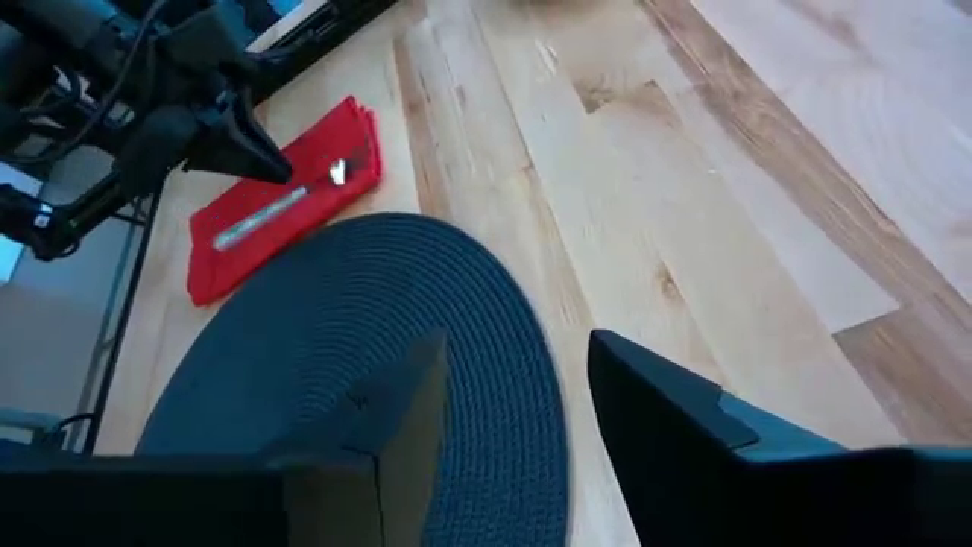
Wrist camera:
How far to the side of the end effector does the red napkin at column 339, row 139 lie, in centimetres? Answer: Best guess: 14.6 cm left.
In the approach direction, what's the distance between the fingertips and the red napkin at column 339, row 139, in centimetres? Answer: 38.2 cm.
To point my fingers straight at the red napkin at column 339, row 139, up or down in my image? Answer: In the picture, up.
